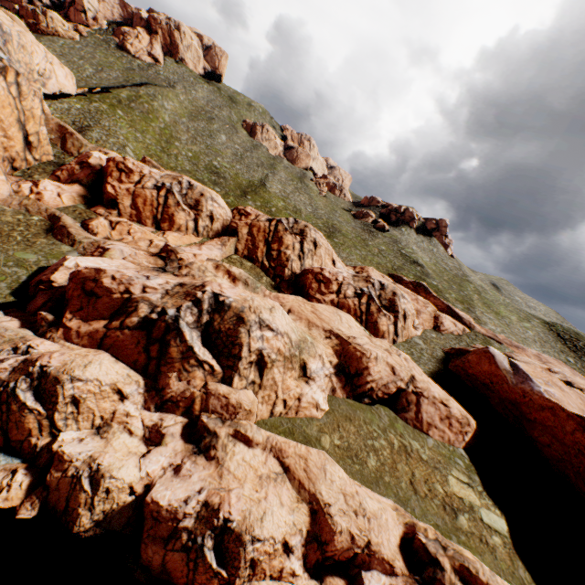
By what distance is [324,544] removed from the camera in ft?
49.5

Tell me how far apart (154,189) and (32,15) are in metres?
85.0

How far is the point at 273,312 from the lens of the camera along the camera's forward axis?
23.5 metres

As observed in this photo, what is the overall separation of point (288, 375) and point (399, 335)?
2202cm

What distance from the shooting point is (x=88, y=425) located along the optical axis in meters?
16.2

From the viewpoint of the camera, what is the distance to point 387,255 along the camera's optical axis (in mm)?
68062

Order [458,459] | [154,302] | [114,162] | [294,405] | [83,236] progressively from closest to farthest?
[154,302], [294,405], [458,459], [83,236], [114,162]

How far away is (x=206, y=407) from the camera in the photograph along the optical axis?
18.6 metres

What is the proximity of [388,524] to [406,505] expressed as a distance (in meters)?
4.30

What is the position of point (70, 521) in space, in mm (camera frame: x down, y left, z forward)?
(10464, 10130, 13367)

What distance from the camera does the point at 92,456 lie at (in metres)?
14.5

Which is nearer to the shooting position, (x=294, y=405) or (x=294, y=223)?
(x=294, y=405)

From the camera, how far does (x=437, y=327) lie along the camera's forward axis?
4675 centimetres

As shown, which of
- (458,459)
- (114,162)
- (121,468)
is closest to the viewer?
(121,468)

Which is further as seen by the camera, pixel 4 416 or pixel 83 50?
pixel 83 50

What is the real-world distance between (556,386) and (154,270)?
42859mm

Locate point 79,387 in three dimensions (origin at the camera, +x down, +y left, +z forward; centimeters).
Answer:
(511, 1148, 1580)

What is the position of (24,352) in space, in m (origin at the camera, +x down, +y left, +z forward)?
(3.42, 15.32, 16.70)

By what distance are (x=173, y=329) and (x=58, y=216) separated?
25.1m

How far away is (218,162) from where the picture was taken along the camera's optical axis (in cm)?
7000

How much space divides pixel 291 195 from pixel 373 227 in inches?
941

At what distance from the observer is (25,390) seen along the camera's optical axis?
15.0 m
